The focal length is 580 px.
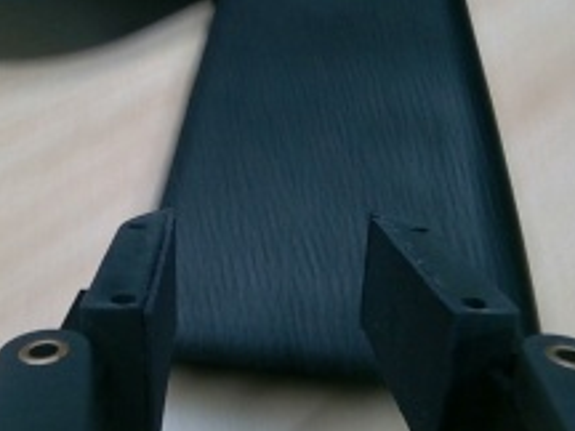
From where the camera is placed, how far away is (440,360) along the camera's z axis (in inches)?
2.99

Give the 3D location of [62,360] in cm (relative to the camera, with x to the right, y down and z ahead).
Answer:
(-2.6, 1.6, 6.3)

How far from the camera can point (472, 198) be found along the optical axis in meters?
0.165

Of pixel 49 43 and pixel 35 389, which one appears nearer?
pixel 35 389

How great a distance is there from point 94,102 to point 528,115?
154 millimetres

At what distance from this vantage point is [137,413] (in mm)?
72

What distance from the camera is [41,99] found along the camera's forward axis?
0.212 metres

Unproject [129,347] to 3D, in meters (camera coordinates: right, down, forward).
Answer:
(-0.020, 0.016, 0.070)

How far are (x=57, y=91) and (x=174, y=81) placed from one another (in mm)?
46

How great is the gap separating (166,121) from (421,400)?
0.493ft

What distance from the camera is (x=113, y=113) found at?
20.8 centimetres

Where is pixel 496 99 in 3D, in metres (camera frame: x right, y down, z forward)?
(0.072, -0.041, 0.214)

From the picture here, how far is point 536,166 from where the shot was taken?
192 mm

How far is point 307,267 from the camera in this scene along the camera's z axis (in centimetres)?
14.7

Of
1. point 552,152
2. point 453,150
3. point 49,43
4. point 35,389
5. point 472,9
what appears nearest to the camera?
point 35,389

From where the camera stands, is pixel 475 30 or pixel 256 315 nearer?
pixel 256 315

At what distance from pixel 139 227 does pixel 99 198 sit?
94 millimetres

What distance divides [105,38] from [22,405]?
0.672 feet

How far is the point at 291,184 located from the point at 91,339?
10.4 centimetres

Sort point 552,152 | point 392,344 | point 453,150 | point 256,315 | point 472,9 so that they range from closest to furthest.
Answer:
1. point 392,344
2. point 256,315
3. point 453,150
4. point 552,152
5. point 472,9

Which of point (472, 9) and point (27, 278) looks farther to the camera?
point (472, 9)

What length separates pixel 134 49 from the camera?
0.233 metres

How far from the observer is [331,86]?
19.4 cm
